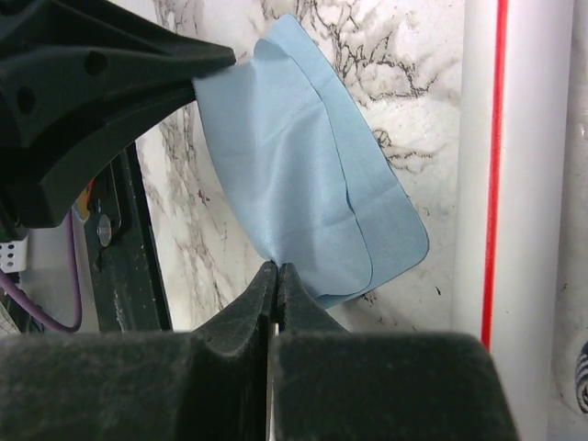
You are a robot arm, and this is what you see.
| the cloth at pixel [303, 175] camera range (millimetres) | 158 |
| pixel [249, 246] camera range (millimetres) | 201 |
| the base pipe at pixel [501, 184] camera range (millimetres) | 88 |
